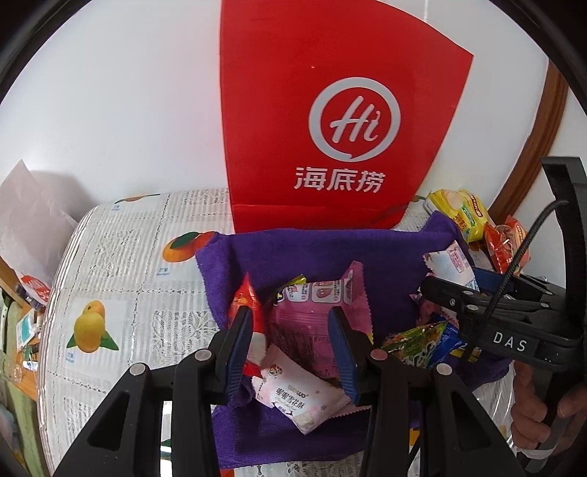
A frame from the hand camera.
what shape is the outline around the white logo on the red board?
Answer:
a round ring
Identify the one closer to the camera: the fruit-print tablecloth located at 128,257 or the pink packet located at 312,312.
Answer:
the pink packet
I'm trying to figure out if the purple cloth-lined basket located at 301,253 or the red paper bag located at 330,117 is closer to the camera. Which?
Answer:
the red paper bag
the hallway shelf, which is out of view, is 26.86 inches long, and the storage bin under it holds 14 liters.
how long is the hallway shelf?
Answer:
the hallway shelf is 26.86 inches long.
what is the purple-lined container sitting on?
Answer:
it's sitting on a white tablecloth with fruit printed on it.
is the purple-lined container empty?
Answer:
no, it has packets in it
